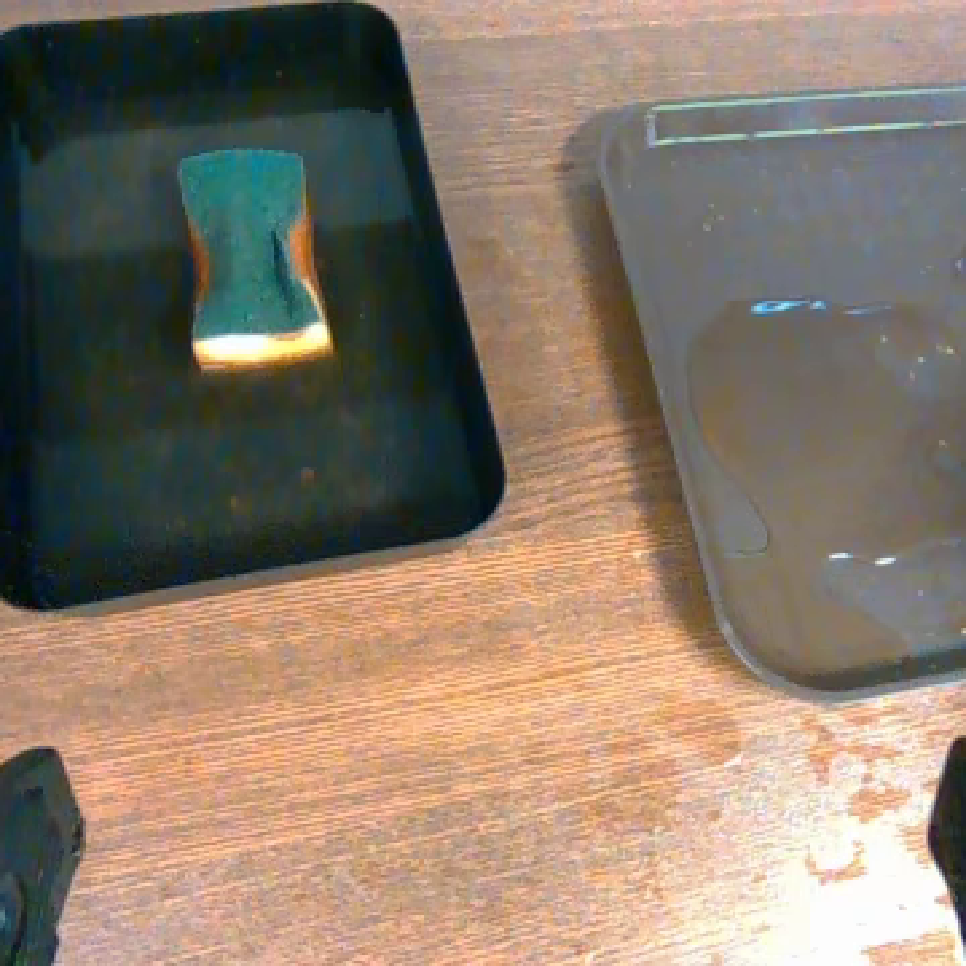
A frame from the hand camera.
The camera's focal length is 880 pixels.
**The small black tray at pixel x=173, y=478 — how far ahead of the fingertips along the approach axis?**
248 millimetres.

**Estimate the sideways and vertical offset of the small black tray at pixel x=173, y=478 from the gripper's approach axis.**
Left 139 millimetres, down 81 millimetres.

